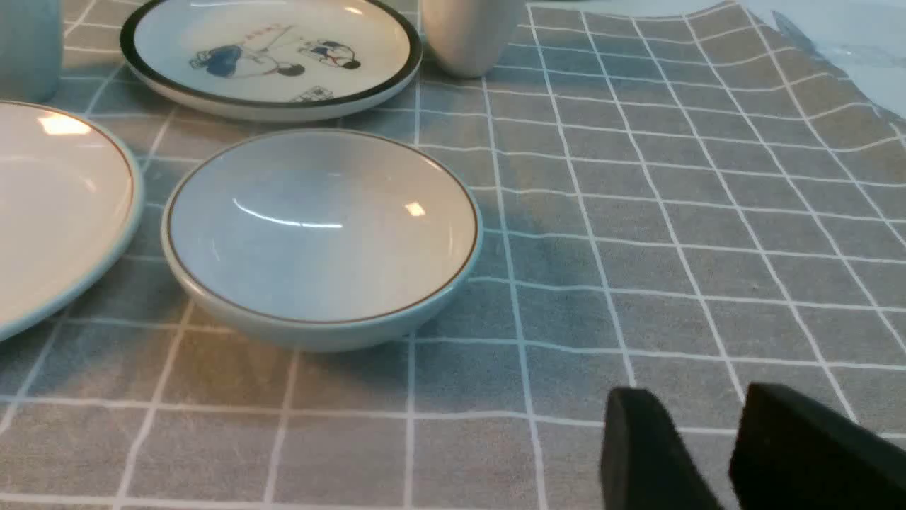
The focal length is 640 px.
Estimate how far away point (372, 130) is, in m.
0.407
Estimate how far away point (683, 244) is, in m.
0.366
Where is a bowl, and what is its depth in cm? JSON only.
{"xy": [322, 234], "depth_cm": 31.5}
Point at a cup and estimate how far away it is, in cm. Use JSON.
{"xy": [27, 43], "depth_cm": 36.0}
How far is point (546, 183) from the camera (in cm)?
39.2
